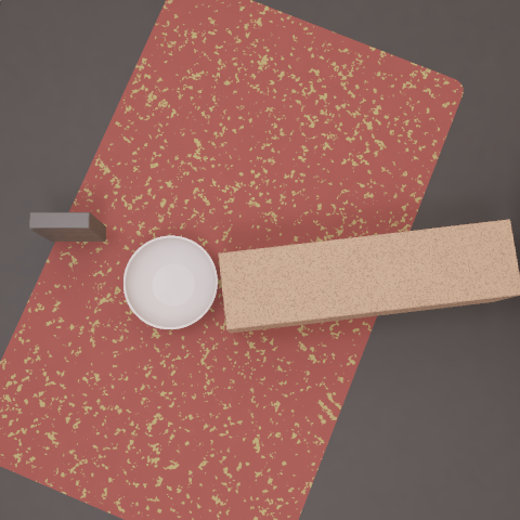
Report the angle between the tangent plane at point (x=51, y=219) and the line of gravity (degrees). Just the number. 90
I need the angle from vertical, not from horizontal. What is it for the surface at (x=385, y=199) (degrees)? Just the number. 90
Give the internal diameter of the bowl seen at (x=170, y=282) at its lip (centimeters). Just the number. 8
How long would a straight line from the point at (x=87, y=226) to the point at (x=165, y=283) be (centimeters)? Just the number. 10
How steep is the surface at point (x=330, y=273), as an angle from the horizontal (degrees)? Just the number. 0
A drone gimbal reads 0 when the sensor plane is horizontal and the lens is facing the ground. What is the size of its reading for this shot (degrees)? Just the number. 8
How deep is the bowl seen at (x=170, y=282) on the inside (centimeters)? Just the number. 2
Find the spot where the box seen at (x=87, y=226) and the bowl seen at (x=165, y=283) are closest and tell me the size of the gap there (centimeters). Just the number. 3
